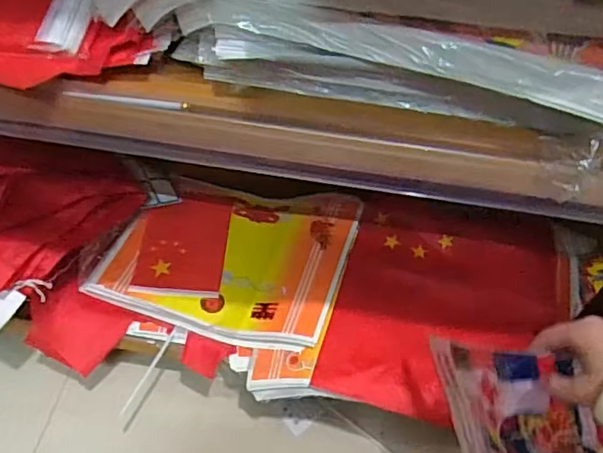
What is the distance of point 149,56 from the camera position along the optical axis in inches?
19.30

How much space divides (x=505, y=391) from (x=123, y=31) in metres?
0.459

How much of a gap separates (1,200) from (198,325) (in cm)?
31.8

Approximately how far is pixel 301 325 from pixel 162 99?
371mm

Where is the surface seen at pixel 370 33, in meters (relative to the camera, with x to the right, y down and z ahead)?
(0.053, -0.149, 0.431)

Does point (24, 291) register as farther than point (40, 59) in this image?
Yes

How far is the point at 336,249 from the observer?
0.828 meters

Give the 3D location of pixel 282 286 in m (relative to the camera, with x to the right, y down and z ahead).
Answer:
(-0.029, 0.088, 0.827)

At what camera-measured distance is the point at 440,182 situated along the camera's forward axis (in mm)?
541

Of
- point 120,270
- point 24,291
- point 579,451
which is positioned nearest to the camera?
point 579,451

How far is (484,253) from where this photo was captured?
837 mm

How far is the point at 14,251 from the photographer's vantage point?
2.461ft

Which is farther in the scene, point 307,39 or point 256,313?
point 256,313

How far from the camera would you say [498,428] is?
0.522 m

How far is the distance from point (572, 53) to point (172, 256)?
2.131ft

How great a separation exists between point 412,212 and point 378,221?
0.057 metres

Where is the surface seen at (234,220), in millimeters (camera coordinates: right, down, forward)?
(-112, -11, 938)

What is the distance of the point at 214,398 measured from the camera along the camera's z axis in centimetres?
91.2

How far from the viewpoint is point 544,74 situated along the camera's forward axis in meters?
0.402

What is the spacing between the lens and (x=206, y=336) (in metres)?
0.817

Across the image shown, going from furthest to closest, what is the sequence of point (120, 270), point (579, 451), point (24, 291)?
point (120, 270) > point (24, 291) > point (579, 451)

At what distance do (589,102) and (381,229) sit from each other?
1.547 ft
